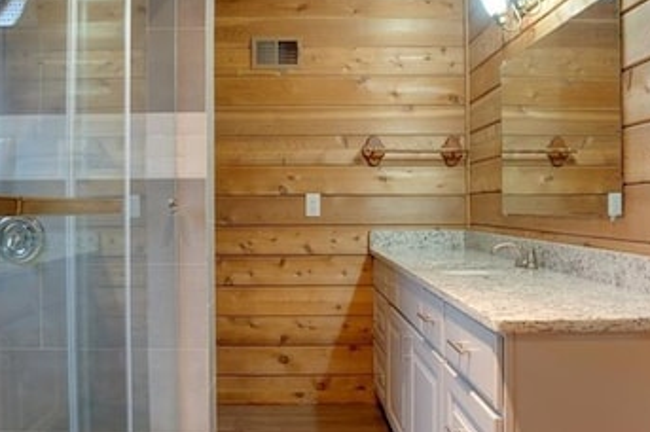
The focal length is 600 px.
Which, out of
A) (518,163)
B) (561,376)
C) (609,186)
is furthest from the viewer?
(518,163)

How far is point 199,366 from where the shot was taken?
2183 mm

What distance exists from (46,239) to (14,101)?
24.9 inches

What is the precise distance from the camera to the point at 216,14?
11.2 feet

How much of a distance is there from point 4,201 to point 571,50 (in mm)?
1899

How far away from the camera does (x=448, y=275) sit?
2.15 m

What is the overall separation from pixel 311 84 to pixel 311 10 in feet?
1.36

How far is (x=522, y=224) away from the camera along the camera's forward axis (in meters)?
2.69

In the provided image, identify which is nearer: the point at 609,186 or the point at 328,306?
the point at 609,186

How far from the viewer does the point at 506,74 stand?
279cm

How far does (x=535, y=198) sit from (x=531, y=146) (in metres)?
0.22

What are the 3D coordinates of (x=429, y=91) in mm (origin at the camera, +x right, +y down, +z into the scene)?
(583, -693, 3440)

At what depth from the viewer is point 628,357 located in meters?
1.36

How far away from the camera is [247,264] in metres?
3.40

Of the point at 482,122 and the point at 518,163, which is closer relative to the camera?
the point at 518,163

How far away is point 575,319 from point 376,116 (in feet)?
7.34

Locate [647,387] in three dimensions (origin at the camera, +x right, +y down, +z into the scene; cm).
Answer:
(72, 39, 136)

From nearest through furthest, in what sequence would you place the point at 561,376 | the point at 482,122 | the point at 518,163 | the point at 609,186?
the point at 561,376, the point at 609,186, the point at 518,163, the point at 482,122

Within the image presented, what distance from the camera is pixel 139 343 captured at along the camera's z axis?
199 centimetres

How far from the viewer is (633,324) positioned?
1349mm

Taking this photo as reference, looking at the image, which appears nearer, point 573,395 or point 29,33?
point 573,395

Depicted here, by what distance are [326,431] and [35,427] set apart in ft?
5.13

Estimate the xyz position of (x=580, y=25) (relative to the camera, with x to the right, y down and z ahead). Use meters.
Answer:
(0.88, -0.65, 2.13)
